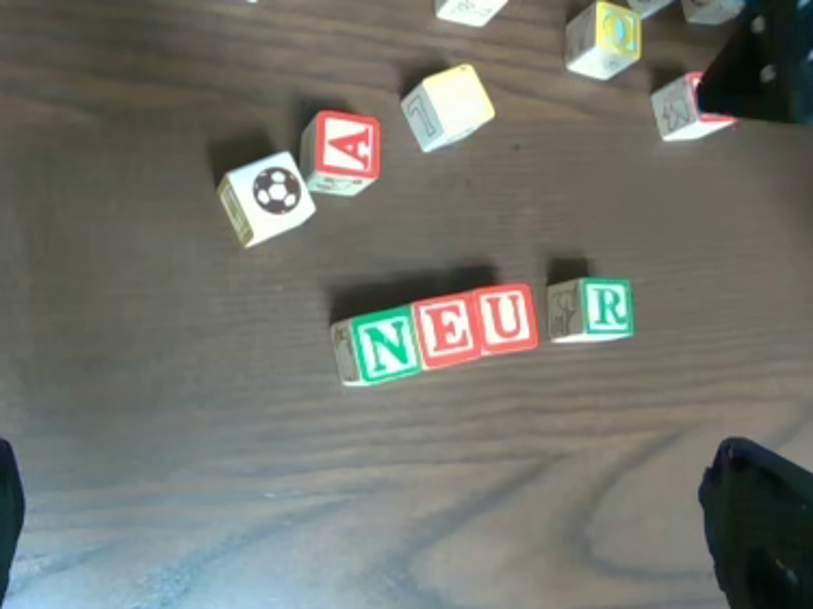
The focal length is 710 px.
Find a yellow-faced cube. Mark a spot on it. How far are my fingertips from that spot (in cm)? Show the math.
Where the fingertips would meet: at (349, 480), depth ≈ 9.5 cm
Yellow-faced cube: at (603, 31), depth ≈ 38.4 cm
Ahead = object depth − fingertip depth = 38.4 − 9.5 = 28.9 cm
Right of the fingertips ≈ 13.6 cm
Down from the fingertips ≈ -14.3 cm
Distance = √(ahead² + right² + down²) = √(28.9² + 13.6² + (-14.3)²) = 35.0 cm
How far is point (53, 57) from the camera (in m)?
0.32
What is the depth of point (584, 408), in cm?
36.5
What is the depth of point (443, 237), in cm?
36.0
